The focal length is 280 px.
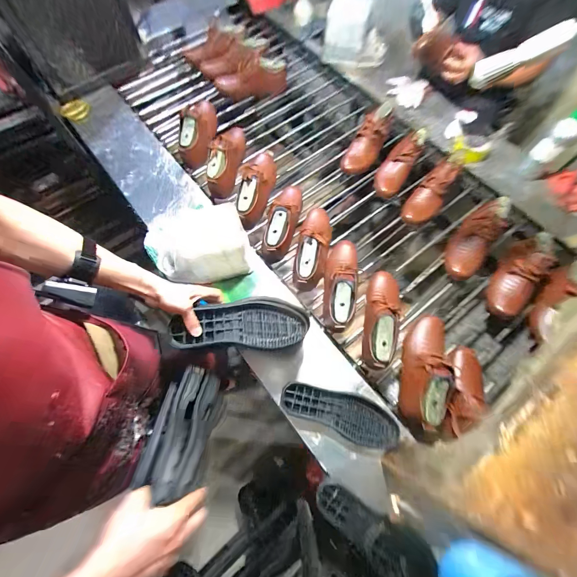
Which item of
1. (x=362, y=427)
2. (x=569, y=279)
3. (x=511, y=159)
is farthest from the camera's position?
(x=511, y=159)

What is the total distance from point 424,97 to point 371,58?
263 mm

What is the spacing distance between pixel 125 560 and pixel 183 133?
3.482 feet

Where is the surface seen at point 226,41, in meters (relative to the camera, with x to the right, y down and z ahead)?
(-0.230, -0.921, 1.045)

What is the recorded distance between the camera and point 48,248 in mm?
417

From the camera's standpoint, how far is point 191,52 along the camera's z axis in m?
1.147

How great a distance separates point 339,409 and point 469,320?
1.871 feet

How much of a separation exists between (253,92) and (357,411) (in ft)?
4.357

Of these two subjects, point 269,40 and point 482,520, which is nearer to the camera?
point 482,520

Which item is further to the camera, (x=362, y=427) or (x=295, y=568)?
(x=295, y=568)

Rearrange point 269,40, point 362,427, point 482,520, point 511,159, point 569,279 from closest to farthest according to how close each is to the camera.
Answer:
point 482,520 → point 362,427 → point 569,279 → point 511,159 → point 269,40

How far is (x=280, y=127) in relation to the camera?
1.330 m

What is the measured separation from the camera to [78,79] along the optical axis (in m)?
1.077

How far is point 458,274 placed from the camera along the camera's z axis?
33.40 inches

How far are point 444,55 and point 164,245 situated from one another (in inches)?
46.42

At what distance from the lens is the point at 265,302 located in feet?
2.105

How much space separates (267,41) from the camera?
1.126 metres

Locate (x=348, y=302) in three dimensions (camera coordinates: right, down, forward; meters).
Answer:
(0.155, 0.035, 0.718)

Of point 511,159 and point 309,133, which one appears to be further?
point 309,133

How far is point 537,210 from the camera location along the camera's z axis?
1030 millimetres

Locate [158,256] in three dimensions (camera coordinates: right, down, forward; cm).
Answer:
(-38.2, -9.5, 82.4)

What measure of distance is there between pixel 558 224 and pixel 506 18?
2.522 ft

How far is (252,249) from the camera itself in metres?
0.880
